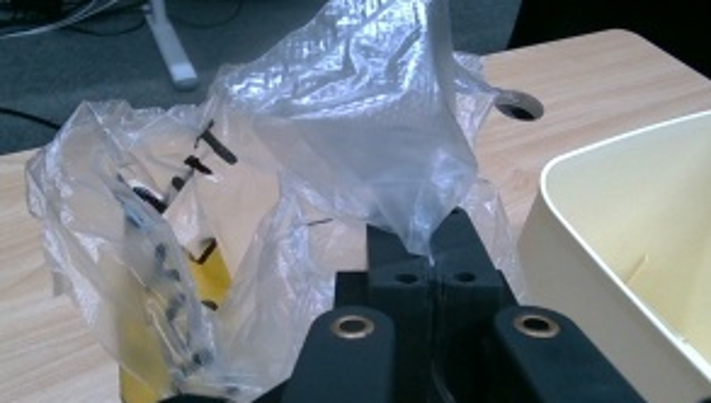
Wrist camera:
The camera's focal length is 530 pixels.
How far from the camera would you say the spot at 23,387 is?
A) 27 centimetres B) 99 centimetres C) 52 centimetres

A

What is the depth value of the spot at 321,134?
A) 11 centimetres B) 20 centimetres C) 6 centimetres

A

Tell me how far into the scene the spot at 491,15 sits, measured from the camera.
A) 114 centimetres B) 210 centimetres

B

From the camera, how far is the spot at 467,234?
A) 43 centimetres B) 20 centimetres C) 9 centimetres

C

